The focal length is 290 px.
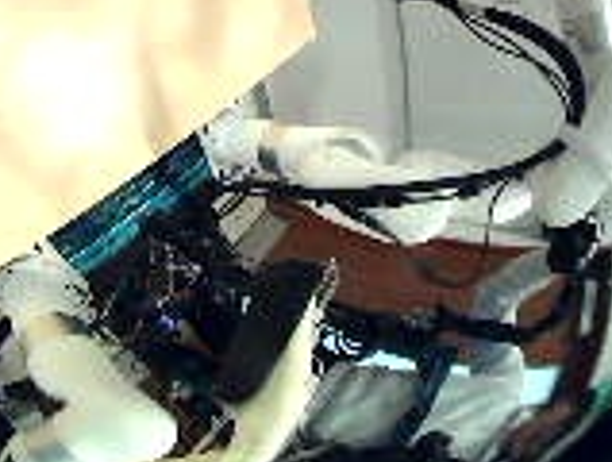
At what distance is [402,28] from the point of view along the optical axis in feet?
3.16

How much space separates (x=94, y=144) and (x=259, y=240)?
171.9cm

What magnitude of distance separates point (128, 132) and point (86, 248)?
8.58 inches

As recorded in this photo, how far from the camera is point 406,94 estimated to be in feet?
3.95

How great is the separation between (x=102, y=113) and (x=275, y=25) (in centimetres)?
43.7

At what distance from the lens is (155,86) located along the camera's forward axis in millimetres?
351

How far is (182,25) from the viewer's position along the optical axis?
1.110 feet

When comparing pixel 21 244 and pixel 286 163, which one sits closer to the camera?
pixel 21 244

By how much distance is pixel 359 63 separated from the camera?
1.16 meters

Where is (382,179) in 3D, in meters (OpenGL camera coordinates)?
(0.095, 0.058, -0.379)

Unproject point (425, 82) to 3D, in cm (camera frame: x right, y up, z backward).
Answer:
(52.7, 53.9, -112.5)

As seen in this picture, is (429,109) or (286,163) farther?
(429,109)

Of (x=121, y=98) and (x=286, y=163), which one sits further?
(x=286, y=163)

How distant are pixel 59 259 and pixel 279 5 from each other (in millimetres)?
662

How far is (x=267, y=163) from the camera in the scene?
0.51 m

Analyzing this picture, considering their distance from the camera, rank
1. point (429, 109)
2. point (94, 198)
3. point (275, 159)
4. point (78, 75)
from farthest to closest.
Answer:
point (429, 109), point (275, 159), point (94, 198), point (78, 75)

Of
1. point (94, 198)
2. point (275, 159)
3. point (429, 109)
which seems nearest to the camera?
point (94, 198)

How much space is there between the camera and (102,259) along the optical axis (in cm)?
46.5

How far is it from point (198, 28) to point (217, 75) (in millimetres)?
94

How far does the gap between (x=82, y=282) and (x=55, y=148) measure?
251mm

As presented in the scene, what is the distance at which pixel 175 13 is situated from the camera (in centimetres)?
31.6

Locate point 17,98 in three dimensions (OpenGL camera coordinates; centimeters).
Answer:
(-31.6, 10.0, -20.5)

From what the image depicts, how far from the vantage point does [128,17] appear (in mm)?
261
